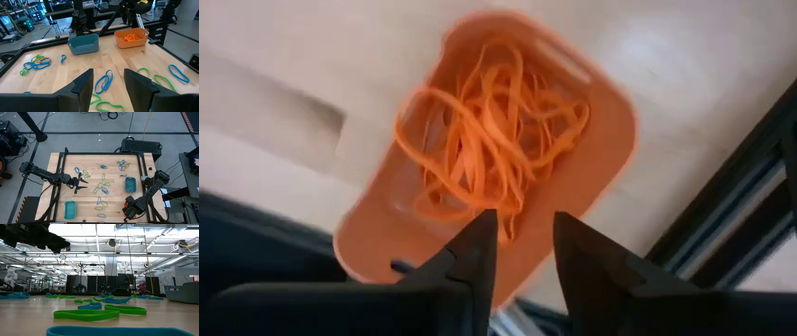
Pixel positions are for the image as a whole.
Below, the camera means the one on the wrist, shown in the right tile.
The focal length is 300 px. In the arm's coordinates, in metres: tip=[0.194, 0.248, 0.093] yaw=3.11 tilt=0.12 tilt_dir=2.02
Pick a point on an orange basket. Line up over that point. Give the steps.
Orange basket: pixel (596, 177)
Going straight down, the gripper lands at: (512, 151)
Gap right in the picture ≈ 0.041 m
Gap up in the picture ≈ -0.007 m
Picture right, in the arm's axes = (cos(yaw), sin(yaw)) = (cos(3.11), sin(3.11)) = (-1.000, 0.032)
Picture up, in the arm's axes = (-sin(yaw), cos(yaw)) = (-0.032, -1.000)
Move = gap right × picture right + gap up × picture up = 0.041 × (-1.000, 0.032) + (-0.007) × (-0.032, -1.000) = (-0.041, 0.008) m
New position = tip + move = (0.194, 0.248) + (-0.041, 0.008) = (0.153, 0.256) m
Distance to move = √((-0.041)² + 0.008²) = 0.042 m
Already lined up (within 0.02 m)? 0.042 ≥ 0.02, so no
